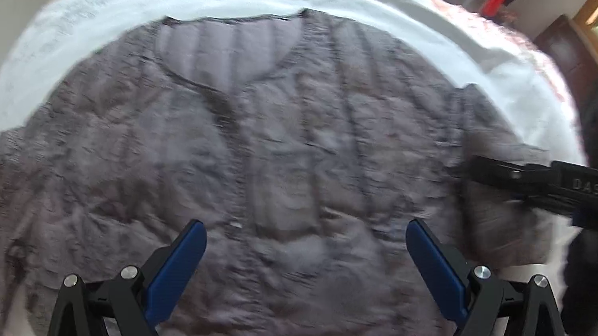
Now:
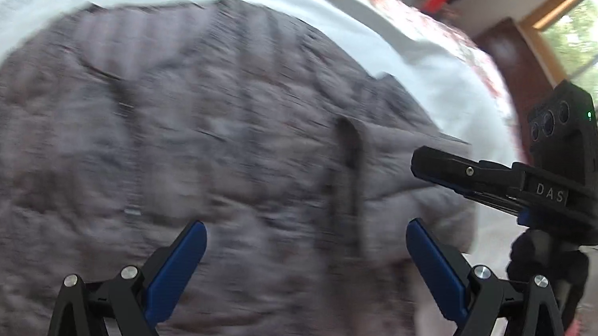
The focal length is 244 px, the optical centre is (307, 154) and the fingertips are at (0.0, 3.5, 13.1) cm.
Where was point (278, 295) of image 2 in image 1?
[385, 306]
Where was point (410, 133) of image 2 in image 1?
[494, 143]
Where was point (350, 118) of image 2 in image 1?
[444, 130]
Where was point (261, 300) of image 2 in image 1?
[369, 311]
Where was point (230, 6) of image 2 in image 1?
[317, 18]
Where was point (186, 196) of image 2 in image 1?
[295, 209]
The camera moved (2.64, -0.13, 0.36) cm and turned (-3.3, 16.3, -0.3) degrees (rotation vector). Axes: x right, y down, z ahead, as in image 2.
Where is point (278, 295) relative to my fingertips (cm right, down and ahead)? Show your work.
In image 1: (385, 306)
Lens distortion: too large to triangulate
Depth by eye ≈ 13.1 cm
Right of the camera ≈ -1.8 cm
Down from the camera ≈ 8.7 cm
Offset = (right, down, depth) − fingertips = (-1.8, 8.7, 13.1) − (0.0, 3.5, 13.1) = (-1.8, 5.2, 0.0) cm
If I closed now, would that point be between the fingertips? no
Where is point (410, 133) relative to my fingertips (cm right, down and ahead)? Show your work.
In image 1: (494, 143)
Lens distortion: too large to triangulate
Depth by eye ≈ 21.4 cm
Right of the camera ≈ 9.6 cm
Down from the camera ≈ -2.0 cm
Offset = (right, down, depth) − fingertips = (9.6, -2.0, 21.4) − (0.0, 3.5, 13.1) = (9.6, -5.5, 8.3) cm
If I closed now, would that point be between the fingertips? no
